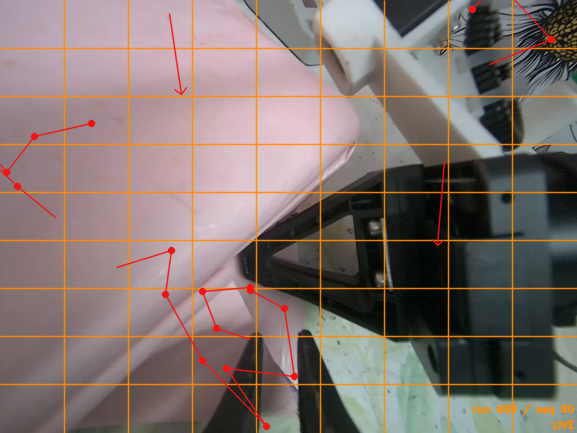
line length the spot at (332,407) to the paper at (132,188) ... 6.8 cm
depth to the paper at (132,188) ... 5.2 cm
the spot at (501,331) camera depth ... 6.9 cm
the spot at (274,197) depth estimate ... 6.7 cm
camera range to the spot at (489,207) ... 6.5 cm
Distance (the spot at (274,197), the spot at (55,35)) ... 7.0 cm
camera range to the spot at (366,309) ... 10.5 cm
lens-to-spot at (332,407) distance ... 6.3 cm
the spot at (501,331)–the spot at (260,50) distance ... 11.6 cm
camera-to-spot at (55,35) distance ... 6.1 cm
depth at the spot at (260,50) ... 9.3 cm
